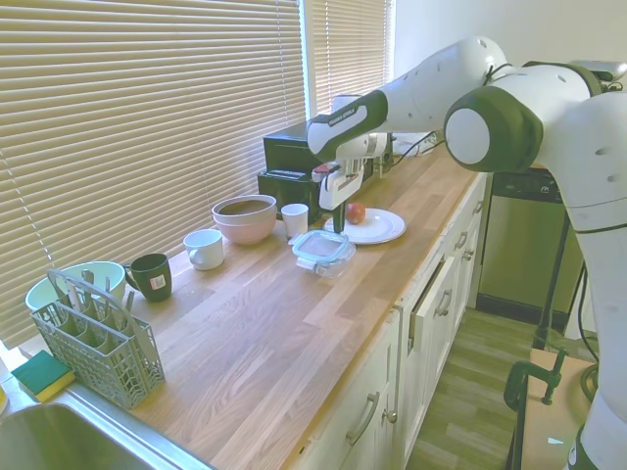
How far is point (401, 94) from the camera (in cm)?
62.6
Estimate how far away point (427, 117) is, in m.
0.613
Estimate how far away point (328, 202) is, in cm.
91.5
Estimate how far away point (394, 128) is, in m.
0.664
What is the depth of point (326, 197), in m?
0.914
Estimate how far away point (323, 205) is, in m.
0.924
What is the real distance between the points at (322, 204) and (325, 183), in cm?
5.4
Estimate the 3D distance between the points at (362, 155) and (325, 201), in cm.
14.6
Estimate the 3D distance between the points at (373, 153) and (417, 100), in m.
0.242
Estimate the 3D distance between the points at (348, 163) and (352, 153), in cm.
10.8
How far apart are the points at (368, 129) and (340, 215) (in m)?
0.359
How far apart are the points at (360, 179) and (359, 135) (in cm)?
34.3
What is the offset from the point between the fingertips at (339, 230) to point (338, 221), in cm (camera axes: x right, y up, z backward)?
-0.4, 2.3, 2.5
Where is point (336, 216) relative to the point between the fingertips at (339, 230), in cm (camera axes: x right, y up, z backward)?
-1.0, 3.6, 3.0
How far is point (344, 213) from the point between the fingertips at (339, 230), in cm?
5.2
